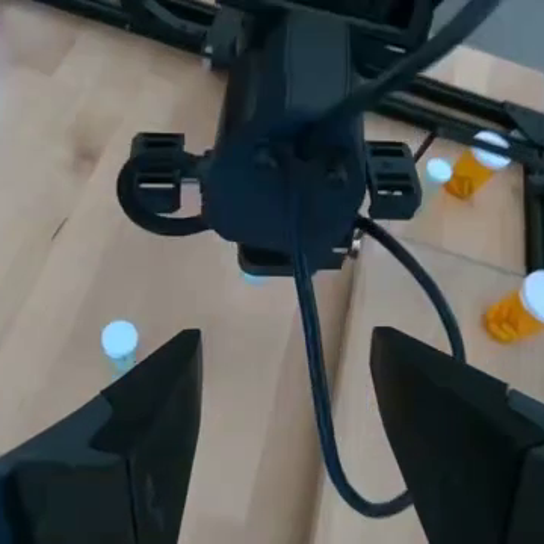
Input: If a card slides sideways across the lens and the smaller bottle at pixel x=118, y=337 is still visible after the small bottle at pixel x=538, y=307 is hidden, which side did the card come from, right or left?
Output: right
Input: If a plate must go to the left of both the smaller bottle at pixel x=118, y=337 and the small bottle at pixel x=538, y=307 in the image, which one must it go beside, the smaller bottle at pixel x=118, y=337 or the small bottle at pixel x=538, y=307?
Output: the smaller bottle
